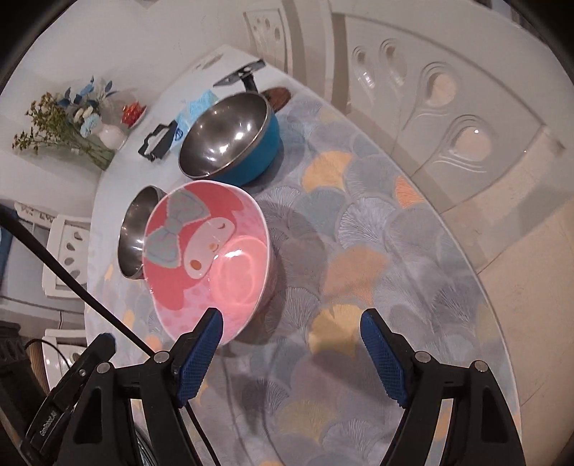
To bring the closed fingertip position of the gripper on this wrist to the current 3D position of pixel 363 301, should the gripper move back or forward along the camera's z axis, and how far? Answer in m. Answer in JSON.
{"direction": "forward", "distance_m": 0.038}

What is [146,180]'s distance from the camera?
40.0 cm

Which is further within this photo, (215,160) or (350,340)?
(215,160)

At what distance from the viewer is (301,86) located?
10.90 inches

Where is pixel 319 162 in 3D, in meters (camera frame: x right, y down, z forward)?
(0.032, -0.094, 0.211)

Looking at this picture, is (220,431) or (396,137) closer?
(220,431)

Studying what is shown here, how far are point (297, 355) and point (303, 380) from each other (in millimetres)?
24

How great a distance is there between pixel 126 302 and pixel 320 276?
347 mm

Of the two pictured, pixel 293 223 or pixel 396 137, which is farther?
pixel 396 137

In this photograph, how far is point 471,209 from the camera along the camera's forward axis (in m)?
0.174

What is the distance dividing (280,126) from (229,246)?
0.164 meters

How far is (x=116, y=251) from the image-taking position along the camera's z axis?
394 millimetres

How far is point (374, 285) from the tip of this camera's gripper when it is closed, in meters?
0.078

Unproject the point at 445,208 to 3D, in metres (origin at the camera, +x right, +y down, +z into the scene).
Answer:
(0.188, -0.055, 0.214)

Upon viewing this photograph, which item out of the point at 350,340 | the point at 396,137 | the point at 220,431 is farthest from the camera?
the point at 396,137

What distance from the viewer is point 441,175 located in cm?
19.8

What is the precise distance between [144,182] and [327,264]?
1.487 feet

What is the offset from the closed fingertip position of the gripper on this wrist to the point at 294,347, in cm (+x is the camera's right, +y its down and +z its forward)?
(0.4, 4.6, 5.3)

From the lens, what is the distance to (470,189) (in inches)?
6.49

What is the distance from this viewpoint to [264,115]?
19.5cm

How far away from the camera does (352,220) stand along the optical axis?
0.185 m

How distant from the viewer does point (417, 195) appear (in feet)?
0.537

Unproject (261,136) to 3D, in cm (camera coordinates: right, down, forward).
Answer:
(-2.5, -10.7, 18.1)

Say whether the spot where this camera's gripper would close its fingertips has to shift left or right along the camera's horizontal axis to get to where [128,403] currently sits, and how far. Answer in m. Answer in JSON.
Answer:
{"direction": "left", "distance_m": 0.066}

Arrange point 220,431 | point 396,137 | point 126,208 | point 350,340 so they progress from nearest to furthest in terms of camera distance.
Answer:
1. point 350,340
2. point 220,431
3. point 396,137
4. point 126,208

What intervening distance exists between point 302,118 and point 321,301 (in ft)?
0.705

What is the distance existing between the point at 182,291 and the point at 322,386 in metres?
0.160
